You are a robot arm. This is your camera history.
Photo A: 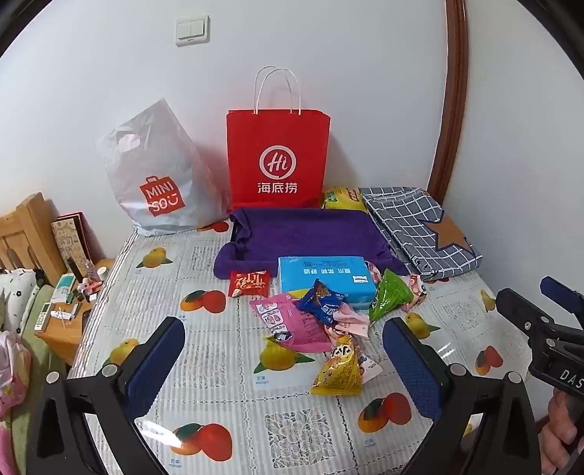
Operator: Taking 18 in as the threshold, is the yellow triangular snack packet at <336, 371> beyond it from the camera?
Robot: nope
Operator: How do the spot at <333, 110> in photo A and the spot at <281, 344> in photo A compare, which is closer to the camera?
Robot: the spot at <281, 344> in photo A
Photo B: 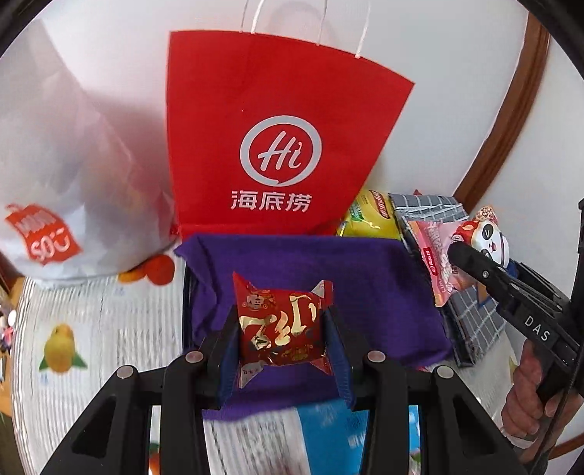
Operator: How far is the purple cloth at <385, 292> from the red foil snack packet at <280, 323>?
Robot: 10.8 in
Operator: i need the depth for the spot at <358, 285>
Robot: 12.9 in
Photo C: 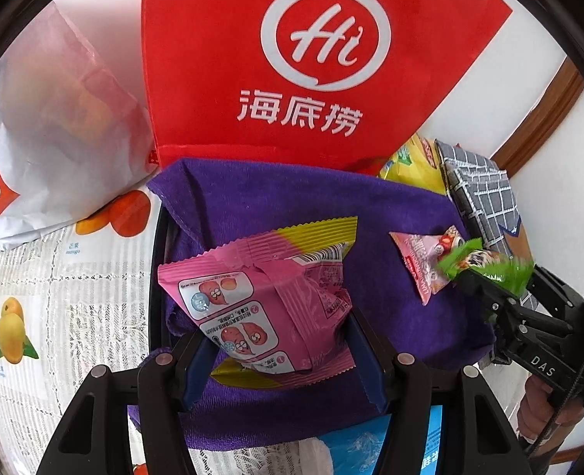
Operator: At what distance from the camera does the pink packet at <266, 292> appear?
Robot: 3.3 in
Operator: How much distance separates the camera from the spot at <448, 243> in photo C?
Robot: 7.7 in
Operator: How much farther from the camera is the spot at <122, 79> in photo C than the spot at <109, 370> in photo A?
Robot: 3.2 in
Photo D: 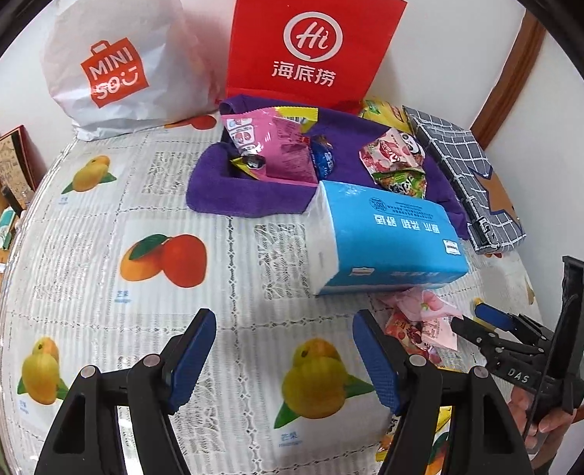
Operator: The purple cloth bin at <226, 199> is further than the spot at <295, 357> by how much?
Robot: 1.8 in
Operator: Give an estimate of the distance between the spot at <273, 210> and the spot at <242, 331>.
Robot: 4.6 in
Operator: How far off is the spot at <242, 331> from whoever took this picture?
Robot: 6.6 in
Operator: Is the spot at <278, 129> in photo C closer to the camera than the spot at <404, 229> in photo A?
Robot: yep
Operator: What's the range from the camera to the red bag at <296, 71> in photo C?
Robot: 5.1 in
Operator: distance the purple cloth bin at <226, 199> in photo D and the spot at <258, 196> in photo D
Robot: 1.1 in
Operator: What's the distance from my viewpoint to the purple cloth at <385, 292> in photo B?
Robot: 12.9 in
